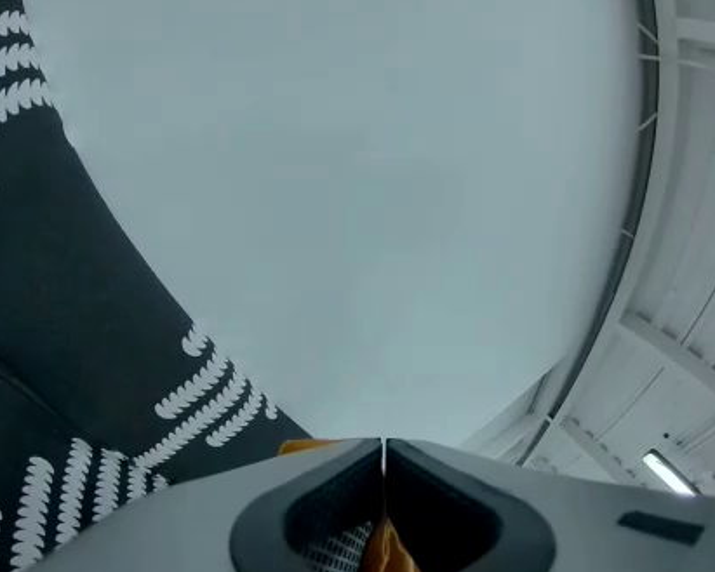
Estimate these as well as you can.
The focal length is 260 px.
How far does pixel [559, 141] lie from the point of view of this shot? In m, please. Around 0.655 m
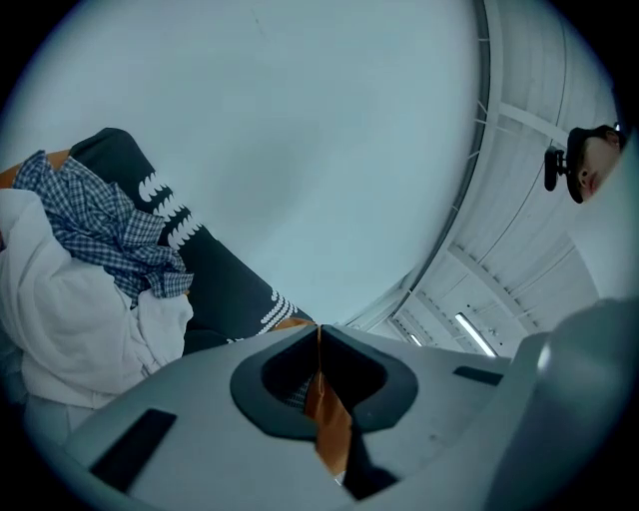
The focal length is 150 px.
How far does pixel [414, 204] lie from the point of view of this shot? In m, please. Around 0.927 m
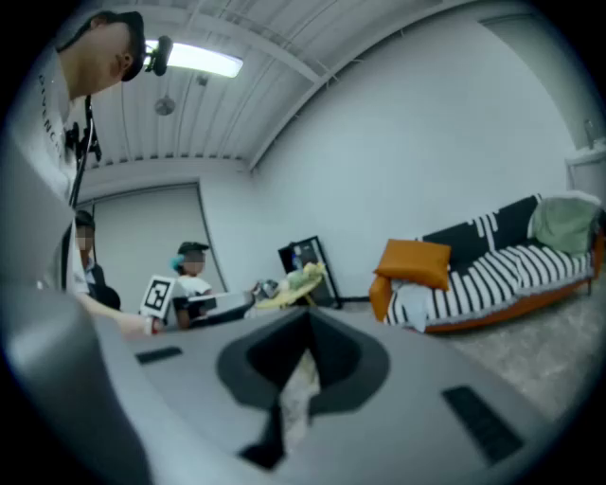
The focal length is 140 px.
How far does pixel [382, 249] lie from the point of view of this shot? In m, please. Around 1.369 m
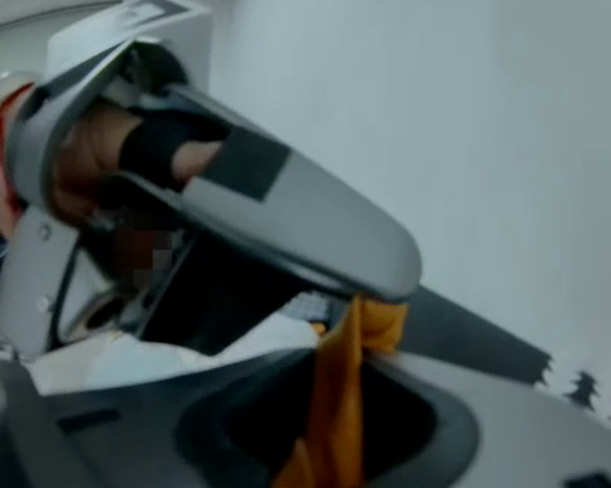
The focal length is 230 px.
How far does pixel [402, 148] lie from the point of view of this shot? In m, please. Around 0.352 m
